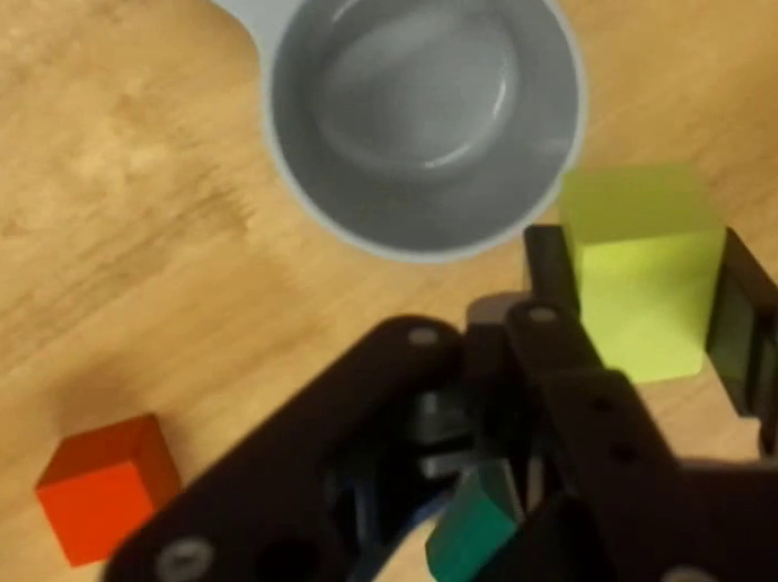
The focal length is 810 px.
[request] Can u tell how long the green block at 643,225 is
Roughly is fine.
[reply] Maybe 4 centimeters.
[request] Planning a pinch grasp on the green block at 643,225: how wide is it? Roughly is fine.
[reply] The green block at 643,225: about 3 centimeters.
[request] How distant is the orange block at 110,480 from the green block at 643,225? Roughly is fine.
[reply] Around 21 centimeters.
